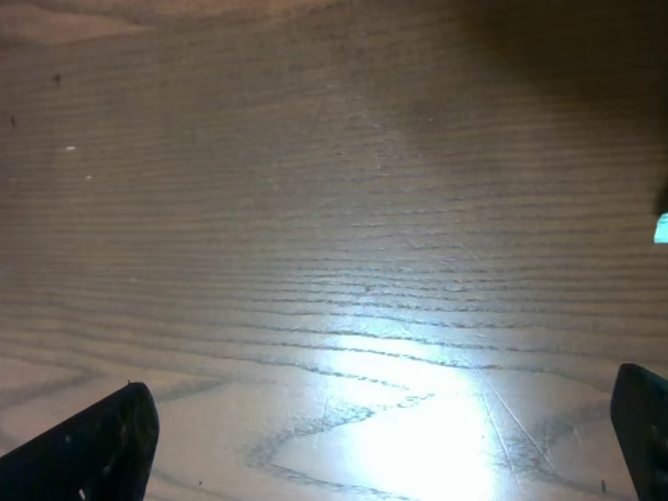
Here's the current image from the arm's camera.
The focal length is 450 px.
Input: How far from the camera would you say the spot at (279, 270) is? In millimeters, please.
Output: I'd say 226 mm.
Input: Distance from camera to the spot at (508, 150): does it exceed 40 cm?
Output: No.
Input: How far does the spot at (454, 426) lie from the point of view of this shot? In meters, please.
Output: The spot at (454, 426) sits about 0.214 m away.
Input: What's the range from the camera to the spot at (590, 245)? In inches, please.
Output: Somewhere near 7.1 in.
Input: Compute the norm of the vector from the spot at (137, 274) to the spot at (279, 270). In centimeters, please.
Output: approx 8.3 cm
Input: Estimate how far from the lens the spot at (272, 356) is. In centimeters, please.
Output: Approximately 23.6 cm.
